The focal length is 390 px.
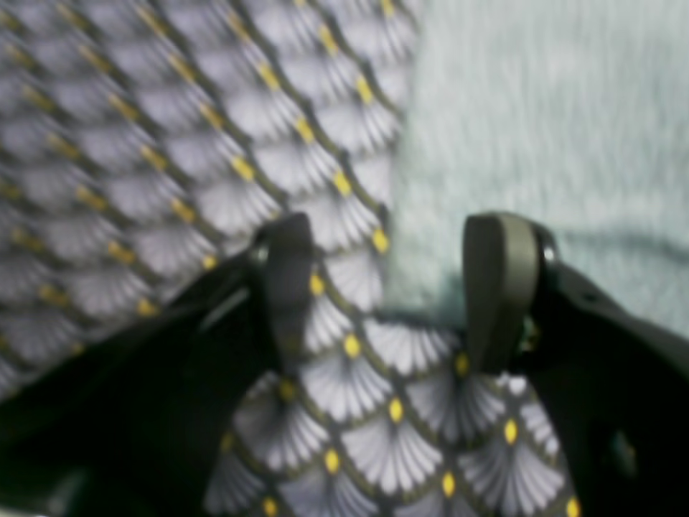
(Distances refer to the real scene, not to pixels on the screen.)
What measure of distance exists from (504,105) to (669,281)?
0.09 m

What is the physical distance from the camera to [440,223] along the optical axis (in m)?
0.14

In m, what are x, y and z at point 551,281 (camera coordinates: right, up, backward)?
(0.043, -0.005, -0.077)

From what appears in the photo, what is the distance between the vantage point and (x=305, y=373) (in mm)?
141

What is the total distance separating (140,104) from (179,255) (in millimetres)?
68

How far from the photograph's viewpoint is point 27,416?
5.3cm

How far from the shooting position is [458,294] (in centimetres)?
13.4

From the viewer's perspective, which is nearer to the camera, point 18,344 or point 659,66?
point 659,66

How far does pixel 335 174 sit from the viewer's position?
0.15 metres

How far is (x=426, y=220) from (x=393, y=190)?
1.7cm

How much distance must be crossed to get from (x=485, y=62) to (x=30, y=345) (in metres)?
0.21

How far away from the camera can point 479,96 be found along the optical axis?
14.5cm

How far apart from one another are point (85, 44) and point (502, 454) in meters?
0.24

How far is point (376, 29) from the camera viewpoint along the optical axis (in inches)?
6.22

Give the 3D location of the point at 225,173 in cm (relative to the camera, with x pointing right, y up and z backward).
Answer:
(-4.6, 3.3, -16.0)

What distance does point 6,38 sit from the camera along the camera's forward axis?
0.631 ft

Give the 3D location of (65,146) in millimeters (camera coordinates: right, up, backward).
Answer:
(-115, 47, -177)

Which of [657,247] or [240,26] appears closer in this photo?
[657,247]

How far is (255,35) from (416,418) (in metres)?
0.16

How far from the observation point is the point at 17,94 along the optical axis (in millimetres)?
186

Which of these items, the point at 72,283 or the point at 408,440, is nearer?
the point at 408,440
